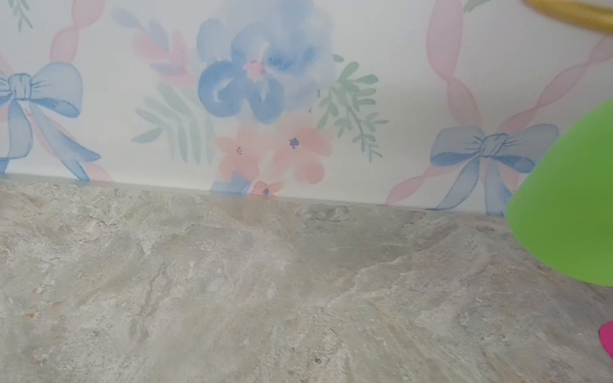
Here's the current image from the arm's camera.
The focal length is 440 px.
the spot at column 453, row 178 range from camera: 65 cm.
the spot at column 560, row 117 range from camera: 63 cm.
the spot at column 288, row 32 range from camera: 51 cm.
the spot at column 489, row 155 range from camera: 64 cm.
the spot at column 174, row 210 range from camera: 51 cm.
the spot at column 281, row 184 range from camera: 60 cm.
